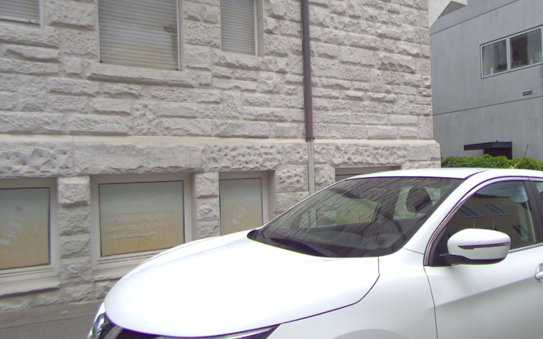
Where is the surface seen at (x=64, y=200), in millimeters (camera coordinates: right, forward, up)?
(-2233, 4545, -320)

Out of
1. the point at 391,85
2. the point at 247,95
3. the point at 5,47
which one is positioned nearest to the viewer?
the point at 5,47

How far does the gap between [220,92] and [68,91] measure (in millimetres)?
1775

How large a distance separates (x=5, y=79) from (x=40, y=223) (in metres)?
1.54

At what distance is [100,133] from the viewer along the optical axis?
15.8 ft

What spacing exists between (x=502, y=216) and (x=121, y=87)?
4.33 m

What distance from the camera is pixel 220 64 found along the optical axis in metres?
5.48

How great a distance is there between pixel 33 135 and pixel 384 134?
5011 millimetres

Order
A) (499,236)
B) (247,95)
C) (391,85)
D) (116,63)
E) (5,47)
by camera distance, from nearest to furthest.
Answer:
(499,236) < (5,47) < (116,63) < (247,95) < (391,85)

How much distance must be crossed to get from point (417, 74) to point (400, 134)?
1187mm

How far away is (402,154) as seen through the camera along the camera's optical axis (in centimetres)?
684

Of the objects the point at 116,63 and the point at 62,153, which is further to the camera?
the point at 116,63

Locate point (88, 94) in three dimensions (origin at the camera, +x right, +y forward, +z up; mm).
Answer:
(-2077, 4766, 825)

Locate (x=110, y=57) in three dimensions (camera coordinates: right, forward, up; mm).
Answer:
(-1955, 5050, 1322)

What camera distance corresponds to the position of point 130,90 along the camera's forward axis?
496 cm

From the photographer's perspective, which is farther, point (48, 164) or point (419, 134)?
point (419, 134)

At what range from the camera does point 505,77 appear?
12343mm

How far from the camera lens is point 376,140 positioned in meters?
6.69

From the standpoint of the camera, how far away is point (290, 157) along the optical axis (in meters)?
5.87

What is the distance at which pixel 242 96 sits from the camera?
558cm

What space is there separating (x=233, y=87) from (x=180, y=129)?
36.8 inches

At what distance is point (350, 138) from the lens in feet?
21.1

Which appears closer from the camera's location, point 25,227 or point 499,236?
point 499,236
